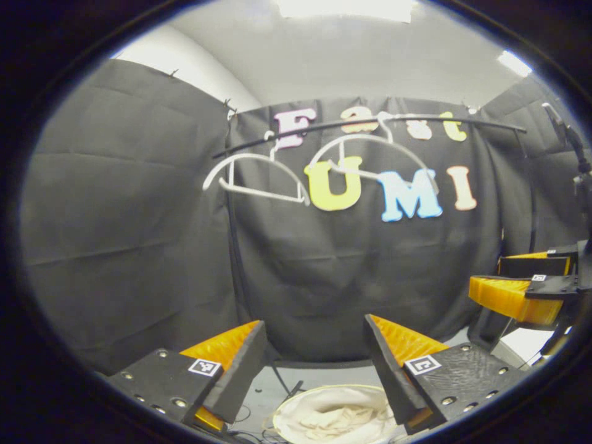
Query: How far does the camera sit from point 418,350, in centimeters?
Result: 6.8 centimeters.
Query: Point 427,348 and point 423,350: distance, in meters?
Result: 0.003 meters.
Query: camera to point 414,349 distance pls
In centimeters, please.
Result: 7.0 centimeters.
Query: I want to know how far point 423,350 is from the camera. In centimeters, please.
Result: 6.6 centimeters.
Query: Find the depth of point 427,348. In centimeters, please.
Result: 6.7 centimeters.
